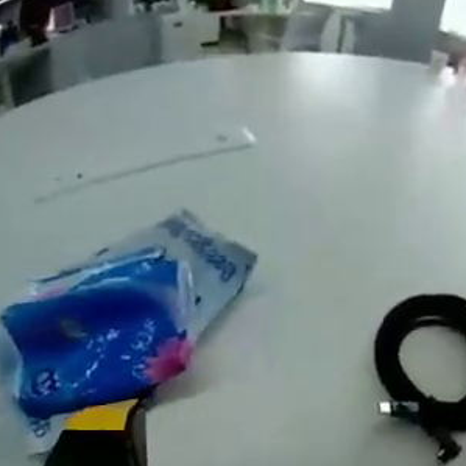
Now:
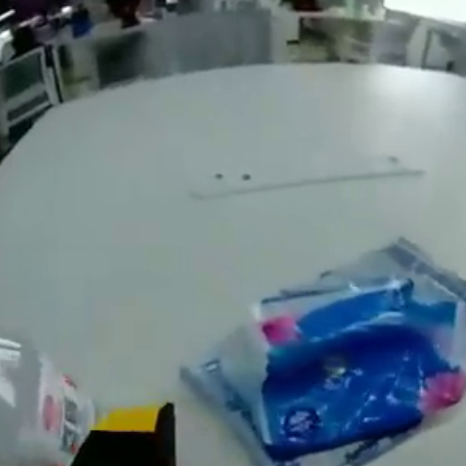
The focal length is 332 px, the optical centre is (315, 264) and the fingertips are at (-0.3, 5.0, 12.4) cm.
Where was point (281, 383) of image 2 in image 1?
[32, 348]
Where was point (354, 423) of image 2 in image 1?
[83, 384]
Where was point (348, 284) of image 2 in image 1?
[108, 258]
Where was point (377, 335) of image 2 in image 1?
[106, 301]
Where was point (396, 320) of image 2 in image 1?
[119, 284]
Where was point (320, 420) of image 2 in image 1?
[57, 380]
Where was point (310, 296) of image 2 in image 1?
[77, 273]
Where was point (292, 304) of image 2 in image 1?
[62, 281]
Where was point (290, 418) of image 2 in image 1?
[36, 378]
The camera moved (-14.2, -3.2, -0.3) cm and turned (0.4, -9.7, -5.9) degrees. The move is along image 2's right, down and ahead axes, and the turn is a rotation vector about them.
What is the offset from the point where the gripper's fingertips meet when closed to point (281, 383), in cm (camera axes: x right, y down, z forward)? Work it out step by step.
In image 1: (32, 348)
Lens distortion: too large to triangulate
Depth ≈ 18.4 cm
Right of the camera ≈ -2.0 cm
Down from the camera ≈ 6.9 cm
From the fingertips = (right, down, depth) - fingertips = (-2.0, 6.9, 18.4) - (-0.3, 5.0, 12.4) = (-1.7, 1.9, 6.0) cm
Between the fingers? no
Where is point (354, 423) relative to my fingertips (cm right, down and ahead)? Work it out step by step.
In image 1: (83, 384)
Lens distortion: too large to triangulate
Depth ≈ 17.8 cm
Right of the camera ≈ 2.3 cm
Down from the camera ≈ 9.3 cm
From the fingertips = (right, down, depth) - fingertips = (2.3, 9.3, 17.8) - (-0.3, 5.0, 12.4) = (2.6, 4.3, 5.4) cm
Between the fingers? no
